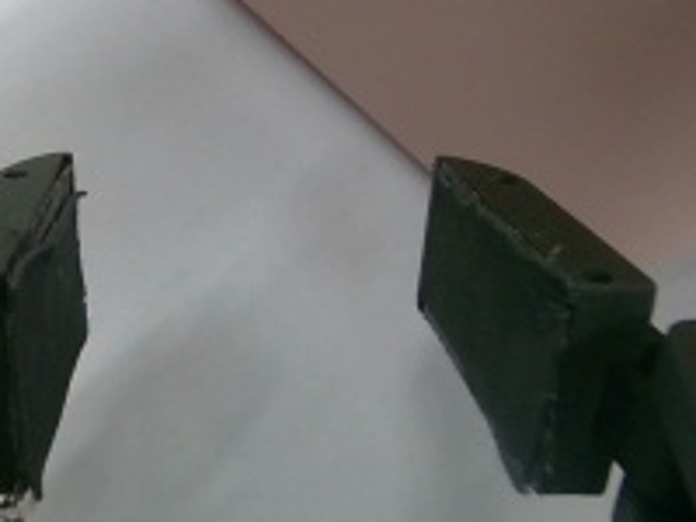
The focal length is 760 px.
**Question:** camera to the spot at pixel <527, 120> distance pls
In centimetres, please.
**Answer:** ~10.8 cm.

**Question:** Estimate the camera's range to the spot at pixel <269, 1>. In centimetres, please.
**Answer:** ~15.6 cm.

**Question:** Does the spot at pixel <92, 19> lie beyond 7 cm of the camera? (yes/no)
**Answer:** Yes.

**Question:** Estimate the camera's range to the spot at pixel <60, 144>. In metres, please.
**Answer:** ~0.150 m.

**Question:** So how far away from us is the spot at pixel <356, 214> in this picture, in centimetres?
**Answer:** ~15.3 cm.

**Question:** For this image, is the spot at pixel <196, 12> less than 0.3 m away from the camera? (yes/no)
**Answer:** Yes.

